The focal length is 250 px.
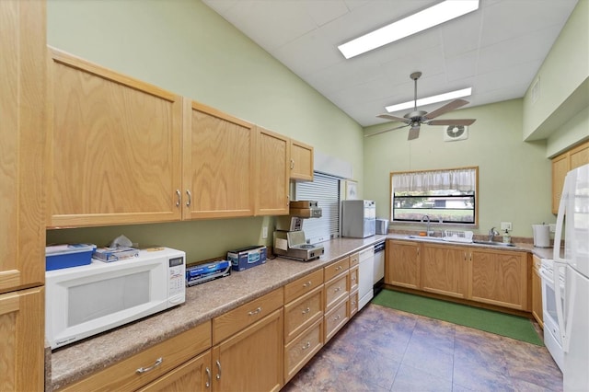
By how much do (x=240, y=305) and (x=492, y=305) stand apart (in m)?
3.87

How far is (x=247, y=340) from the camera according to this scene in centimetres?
160

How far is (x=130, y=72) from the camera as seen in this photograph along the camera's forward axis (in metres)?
1.68

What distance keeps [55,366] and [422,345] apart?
3056mm

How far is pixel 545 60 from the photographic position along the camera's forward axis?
9.26ft

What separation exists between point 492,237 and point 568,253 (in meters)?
2.66

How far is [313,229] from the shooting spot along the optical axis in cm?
360

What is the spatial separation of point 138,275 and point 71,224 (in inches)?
15.2

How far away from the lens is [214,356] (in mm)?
1397

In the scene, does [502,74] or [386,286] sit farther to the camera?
[386,286]

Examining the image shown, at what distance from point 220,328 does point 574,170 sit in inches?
99.2

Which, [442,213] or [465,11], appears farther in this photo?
[442,213]

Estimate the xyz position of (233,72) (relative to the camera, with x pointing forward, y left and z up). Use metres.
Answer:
(2.43, 0.60, 1.22)

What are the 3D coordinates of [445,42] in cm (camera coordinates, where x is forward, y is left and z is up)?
(260, -160, 162)

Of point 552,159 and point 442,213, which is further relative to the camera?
point 442,213

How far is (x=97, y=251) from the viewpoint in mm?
1267

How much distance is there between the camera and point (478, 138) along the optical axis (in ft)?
13.8

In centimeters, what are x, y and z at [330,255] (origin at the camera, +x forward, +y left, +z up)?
(285, -42, -69)

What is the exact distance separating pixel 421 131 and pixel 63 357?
17.3 ft

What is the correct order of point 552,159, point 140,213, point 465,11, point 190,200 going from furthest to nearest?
point 552,159, point 465,11, point 190,200, point 140,213

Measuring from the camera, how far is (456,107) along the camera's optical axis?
2488mm

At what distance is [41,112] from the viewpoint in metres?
0.71

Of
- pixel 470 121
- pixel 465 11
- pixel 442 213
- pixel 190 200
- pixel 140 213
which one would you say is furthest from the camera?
pixel 442 213
